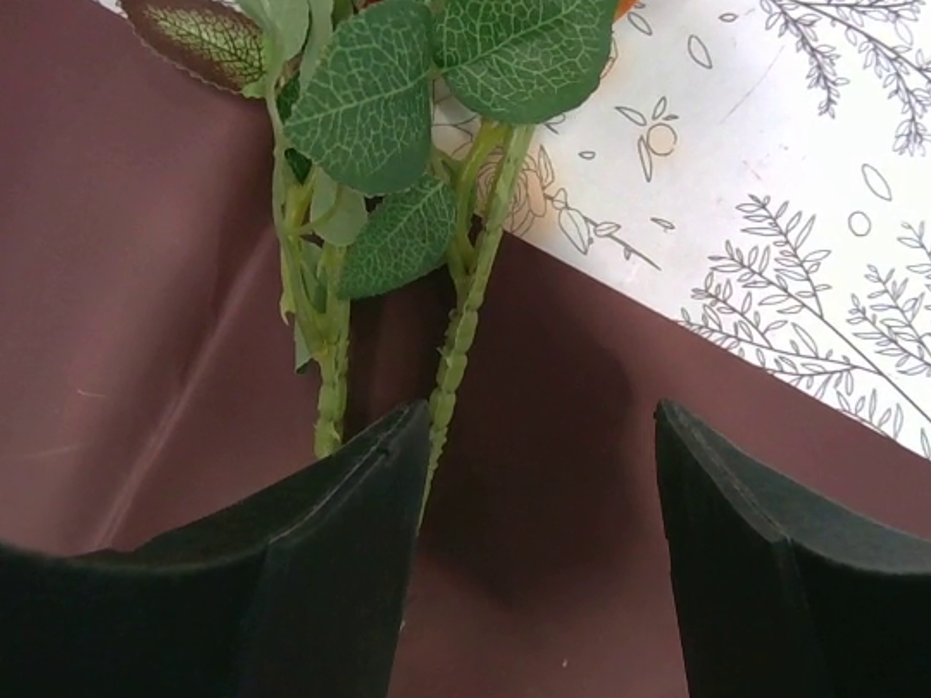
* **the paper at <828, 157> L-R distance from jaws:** 7.2 cm right
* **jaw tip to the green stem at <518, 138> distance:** 6.1 cm
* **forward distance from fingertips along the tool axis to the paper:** 6.1 cm
